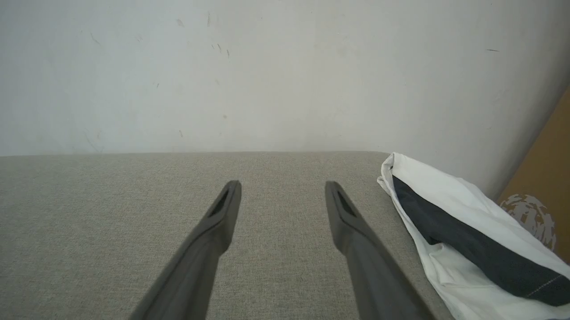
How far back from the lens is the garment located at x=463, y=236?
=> About 0.241 meters from the camera.
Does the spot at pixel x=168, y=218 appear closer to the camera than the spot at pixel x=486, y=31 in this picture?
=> Yes
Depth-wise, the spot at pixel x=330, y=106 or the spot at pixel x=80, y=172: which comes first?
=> The spot at pixel x=80, y=172, it seems.
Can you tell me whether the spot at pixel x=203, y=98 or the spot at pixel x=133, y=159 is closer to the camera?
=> I'd say the spot at pixel x=133, y=159.
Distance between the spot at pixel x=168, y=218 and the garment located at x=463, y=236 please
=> Best guess: 0.352 meters.
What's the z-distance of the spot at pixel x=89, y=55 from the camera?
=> The spot at pixel x=89, y=55 sits about 0.495 meters away.
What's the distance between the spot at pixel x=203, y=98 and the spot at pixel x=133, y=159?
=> My estimate is 0.221 meters.
